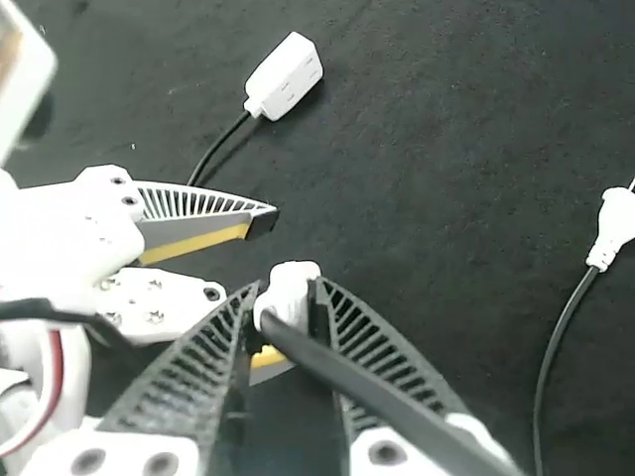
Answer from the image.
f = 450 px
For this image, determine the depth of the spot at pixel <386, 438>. 76 mm
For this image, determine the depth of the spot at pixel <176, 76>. 328 mm
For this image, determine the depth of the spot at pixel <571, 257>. 216 mm
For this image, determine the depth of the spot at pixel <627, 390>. 191 mm
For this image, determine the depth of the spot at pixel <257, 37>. 322 mm
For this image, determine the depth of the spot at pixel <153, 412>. 83 mm
